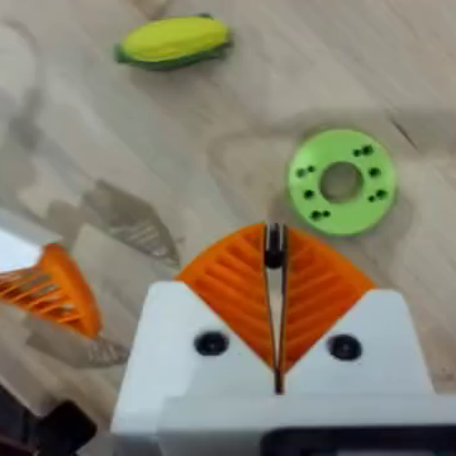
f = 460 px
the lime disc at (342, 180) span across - 8.8 cm.
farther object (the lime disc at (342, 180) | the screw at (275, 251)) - The lime disc.
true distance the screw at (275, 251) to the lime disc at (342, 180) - 23.7 cm.
